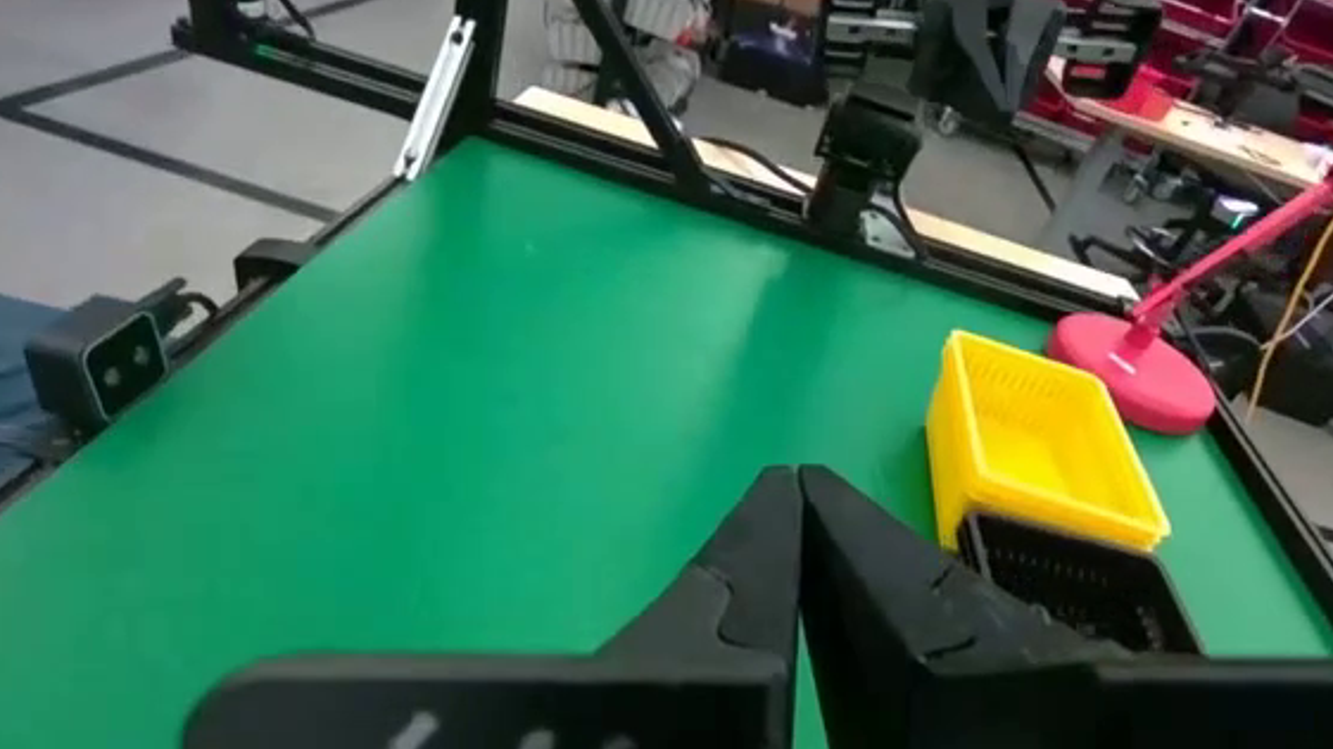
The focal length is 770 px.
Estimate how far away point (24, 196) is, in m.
1.80
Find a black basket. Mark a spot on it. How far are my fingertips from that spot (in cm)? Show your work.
Where the fingertips would meet: at (796, 492), depth: about 10.9 cm
Black basket: at (1103, 588), depth: about 40.1 cm
Forward = object depth - fingertip depth = 40.1 - 10.9 = 29.2 cm
Right of the fingertips: about 19.0 cm
Down from the fingertips: about 10.1 cm
Distance = sqrt(forward^2 + right^2 + down^2) = sqrt(29.2^2 + 19.0^2 + 10.1^2) = 36.3 cm
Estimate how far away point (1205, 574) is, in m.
0.50
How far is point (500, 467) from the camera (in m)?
0.41
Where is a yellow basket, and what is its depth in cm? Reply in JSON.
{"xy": [1034, 455], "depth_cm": 52.3}
